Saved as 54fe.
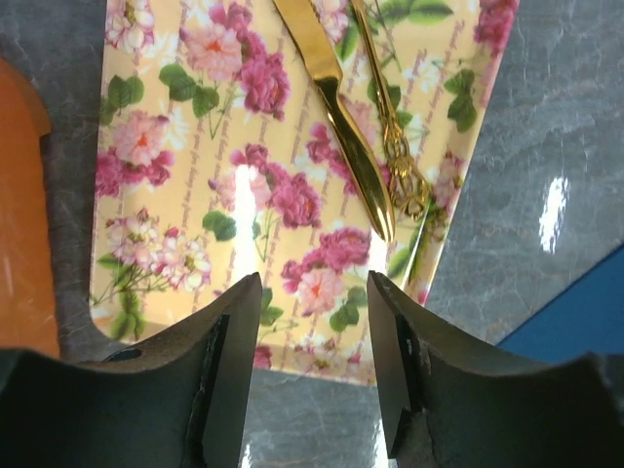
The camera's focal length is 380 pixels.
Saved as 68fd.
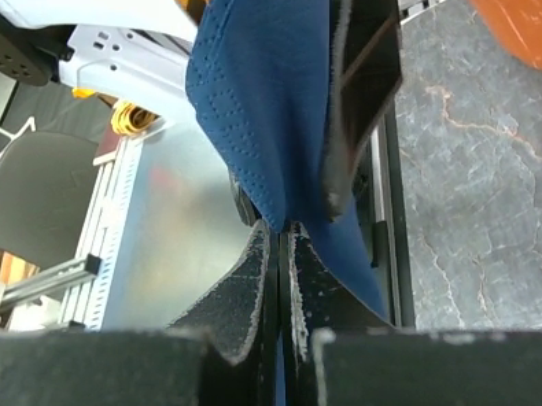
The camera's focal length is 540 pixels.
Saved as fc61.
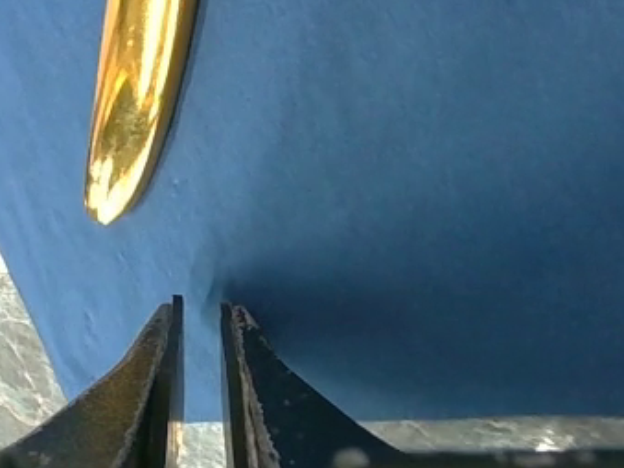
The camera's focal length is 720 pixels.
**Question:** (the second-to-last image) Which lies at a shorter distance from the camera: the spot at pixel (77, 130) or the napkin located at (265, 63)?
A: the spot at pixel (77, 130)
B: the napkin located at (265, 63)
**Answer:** B

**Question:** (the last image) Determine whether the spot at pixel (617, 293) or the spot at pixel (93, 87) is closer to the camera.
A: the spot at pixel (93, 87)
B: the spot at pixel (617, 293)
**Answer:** B

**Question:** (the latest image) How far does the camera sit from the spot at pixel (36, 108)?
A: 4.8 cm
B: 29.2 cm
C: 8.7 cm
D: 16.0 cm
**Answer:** D

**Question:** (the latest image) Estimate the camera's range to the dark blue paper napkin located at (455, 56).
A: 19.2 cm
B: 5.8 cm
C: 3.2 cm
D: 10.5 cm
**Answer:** D

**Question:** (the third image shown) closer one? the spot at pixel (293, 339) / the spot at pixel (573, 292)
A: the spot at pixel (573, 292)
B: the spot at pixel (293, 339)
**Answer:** A

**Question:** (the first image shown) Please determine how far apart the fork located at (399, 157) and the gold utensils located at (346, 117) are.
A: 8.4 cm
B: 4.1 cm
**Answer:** B

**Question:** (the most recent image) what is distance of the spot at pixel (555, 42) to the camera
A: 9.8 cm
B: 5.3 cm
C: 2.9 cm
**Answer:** A

